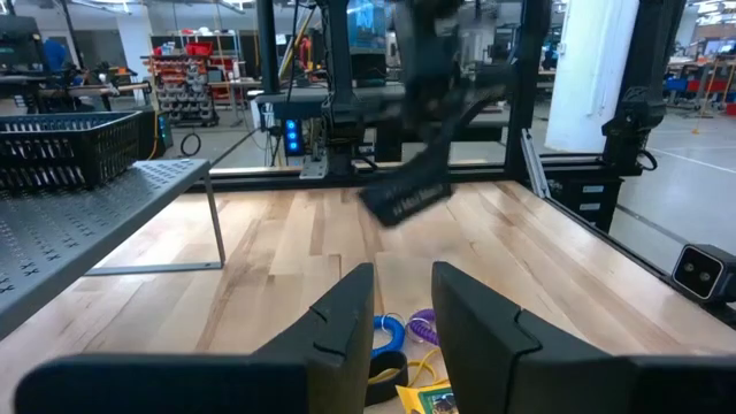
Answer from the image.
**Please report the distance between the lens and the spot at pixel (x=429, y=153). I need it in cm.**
40.9 cm.

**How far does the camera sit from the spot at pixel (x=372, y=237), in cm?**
54.2 cm.

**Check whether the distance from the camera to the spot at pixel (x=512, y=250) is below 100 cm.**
Yep.

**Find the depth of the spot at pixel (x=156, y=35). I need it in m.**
3.983 m.

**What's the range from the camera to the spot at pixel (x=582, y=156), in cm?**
86.2 cm.

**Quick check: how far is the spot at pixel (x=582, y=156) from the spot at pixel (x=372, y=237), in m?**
0.609 m.

